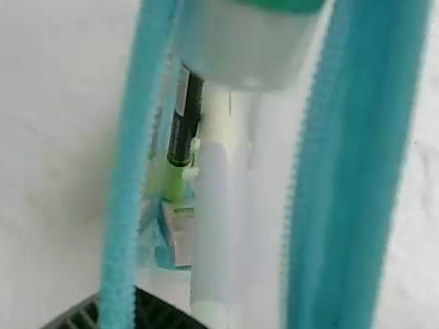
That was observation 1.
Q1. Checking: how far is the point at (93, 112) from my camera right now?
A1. 30.0cm

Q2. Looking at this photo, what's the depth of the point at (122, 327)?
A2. 10.0cm

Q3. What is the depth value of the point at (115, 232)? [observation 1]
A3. 10.0cm

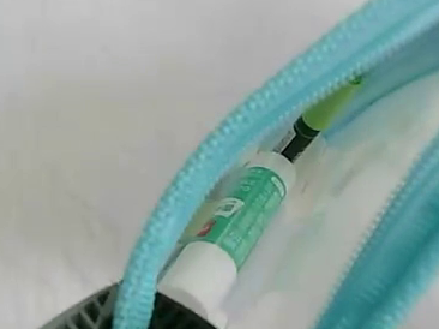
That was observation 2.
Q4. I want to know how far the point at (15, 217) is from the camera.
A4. 32.4cm

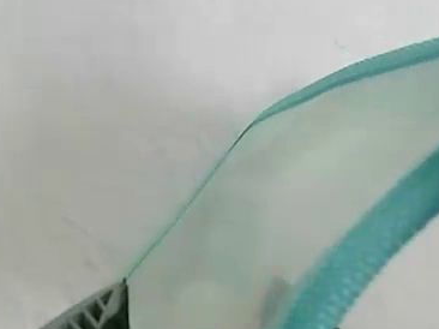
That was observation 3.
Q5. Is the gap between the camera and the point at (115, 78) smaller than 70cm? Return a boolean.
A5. true

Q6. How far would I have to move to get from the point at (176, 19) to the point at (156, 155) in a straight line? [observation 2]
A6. 9.1cm

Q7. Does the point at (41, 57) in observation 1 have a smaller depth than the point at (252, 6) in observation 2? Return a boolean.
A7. true

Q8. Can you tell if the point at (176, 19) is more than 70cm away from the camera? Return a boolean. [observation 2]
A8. false

